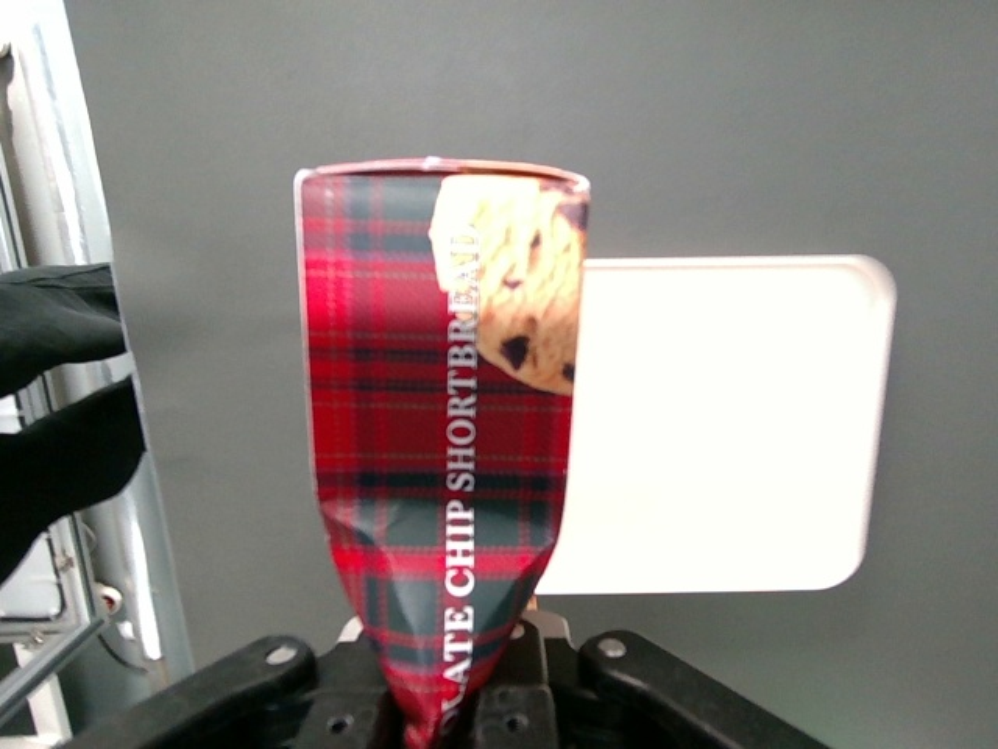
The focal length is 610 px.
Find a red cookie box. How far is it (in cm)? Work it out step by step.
Position in the image: (445, 422)
Edges: (439, 160), (472, 690)
Size in the image = √((472 - 439)² + (690 - 160)²) = 531 px
Actual size ≈ 7.8 cm
Depth = focal length × actual size / size in the image = 610 × 7.8 / 531 = 9.0 cm
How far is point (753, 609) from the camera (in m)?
0.511
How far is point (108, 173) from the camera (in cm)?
44.0
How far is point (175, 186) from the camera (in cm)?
44.1
